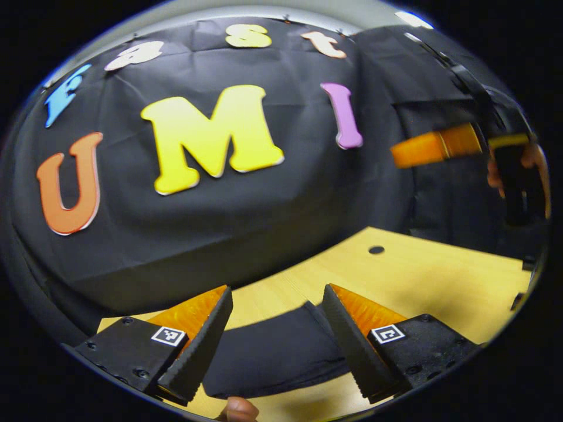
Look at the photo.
the point at (365,335) camera range (m) = 0.064
viewer distance to the dark jeans seen at (272,355) (m) = 0.232
the wooden counter seen at (434,275) depth (m) = 0.304
d(the point at (158,158), the dark jeans seen at (272,355)) (m) = 0.523
the point at (326,126) range from camera (m) = 0.527
which nearer the point at (158,158) vs the point at (426,286) = point at (426,286)
